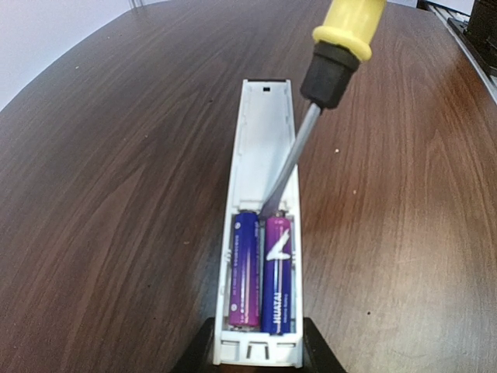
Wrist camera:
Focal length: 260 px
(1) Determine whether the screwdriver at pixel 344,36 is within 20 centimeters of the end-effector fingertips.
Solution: yep
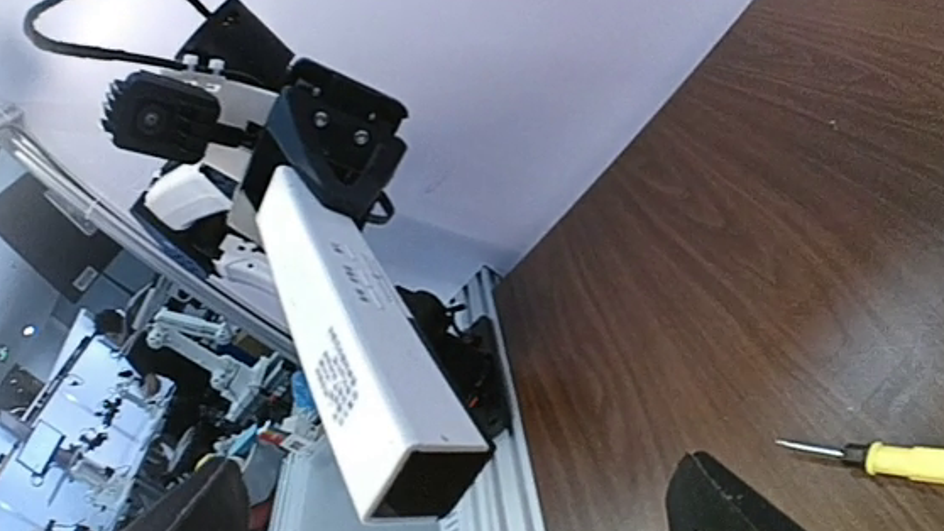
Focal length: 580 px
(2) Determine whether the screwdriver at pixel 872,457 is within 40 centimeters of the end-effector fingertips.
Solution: yep
